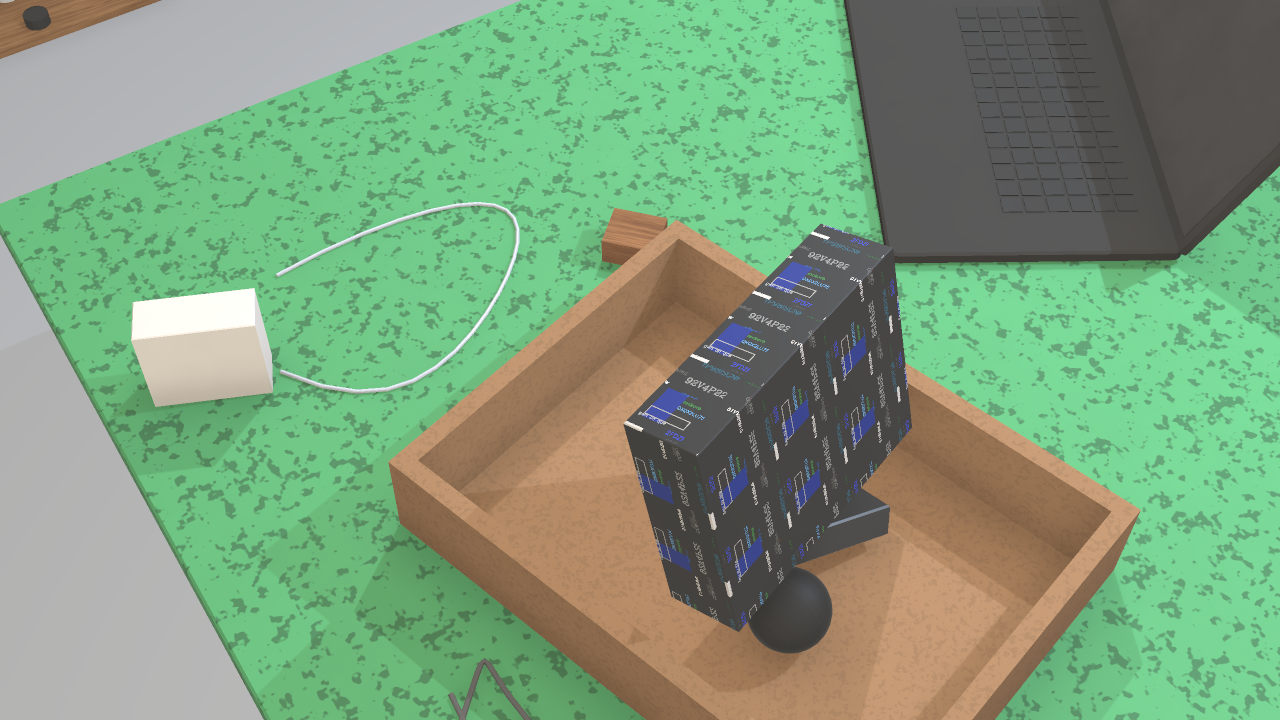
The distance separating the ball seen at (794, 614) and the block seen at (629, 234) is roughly 379 millimeters.
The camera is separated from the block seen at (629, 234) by 1286 millimeters.
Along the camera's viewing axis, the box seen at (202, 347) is 1159 millimeters out.
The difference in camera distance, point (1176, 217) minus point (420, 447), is 222 millimeters.
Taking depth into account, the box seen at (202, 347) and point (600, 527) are 314 millimeters apart.
